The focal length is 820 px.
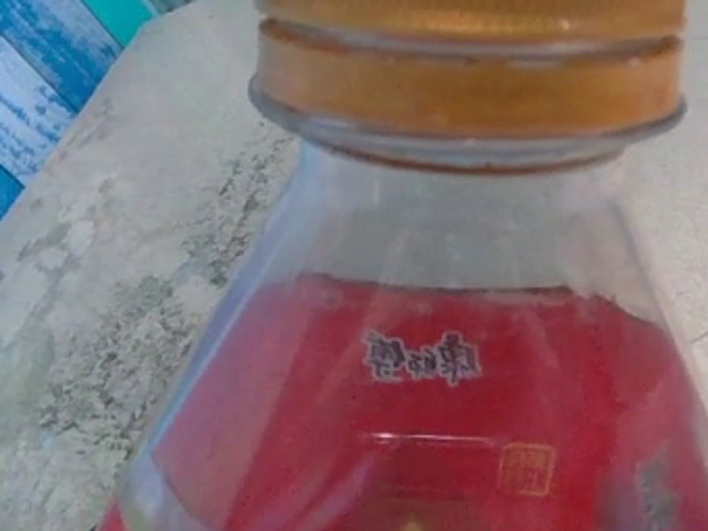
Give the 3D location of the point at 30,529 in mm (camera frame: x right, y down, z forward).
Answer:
(-142, 116, 362)

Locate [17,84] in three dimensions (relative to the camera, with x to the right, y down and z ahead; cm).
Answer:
(-28.3, -15.3, 68.8)

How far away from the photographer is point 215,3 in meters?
0.721

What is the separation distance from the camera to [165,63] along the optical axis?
0.683m

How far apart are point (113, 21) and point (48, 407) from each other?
0.483 meters

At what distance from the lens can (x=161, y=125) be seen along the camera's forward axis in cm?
59.3

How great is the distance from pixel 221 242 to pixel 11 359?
0.487 ft

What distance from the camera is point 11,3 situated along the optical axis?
69.5cm

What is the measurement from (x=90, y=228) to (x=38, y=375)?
0.126 meters

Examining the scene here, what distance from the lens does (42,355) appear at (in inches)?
18.11

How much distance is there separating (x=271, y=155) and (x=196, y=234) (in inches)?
2.51

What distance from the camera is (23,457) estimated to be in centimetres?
40.1

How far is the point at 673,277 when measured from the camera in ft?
0.882

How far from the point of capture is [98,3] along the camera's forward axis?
77.1 cm

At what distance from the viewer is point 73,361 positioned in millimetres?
437

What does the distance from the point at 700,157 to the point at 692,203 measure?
0.076 feet

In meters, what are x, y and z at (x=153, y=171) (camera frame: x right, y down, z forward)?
(-0.134, -0.063, 0.547)
